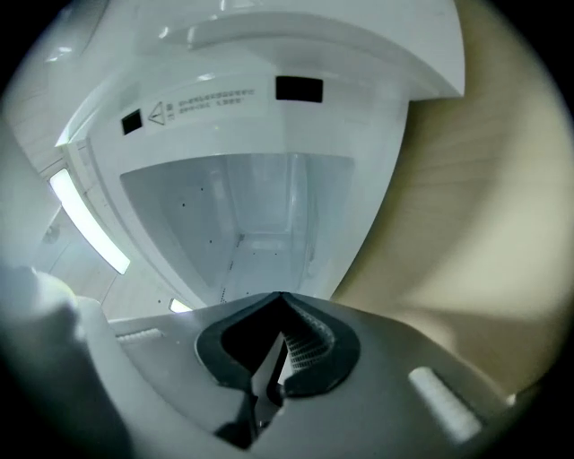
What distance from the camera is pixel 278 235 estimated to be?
51.4 cm

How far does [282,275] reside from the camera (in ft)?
1.372

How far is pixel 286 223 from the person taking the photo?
1.636 ft

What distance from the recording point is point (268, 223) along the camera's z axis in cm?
50.4

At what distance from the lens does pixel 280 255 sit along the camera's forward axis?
465 millimetres

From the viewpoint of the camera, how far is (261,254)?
1.524 ft

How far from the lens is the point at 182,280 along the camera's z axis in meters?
0.195

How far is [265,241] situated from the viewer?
0.498 metres

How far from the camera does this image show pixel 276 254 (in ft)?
1.541
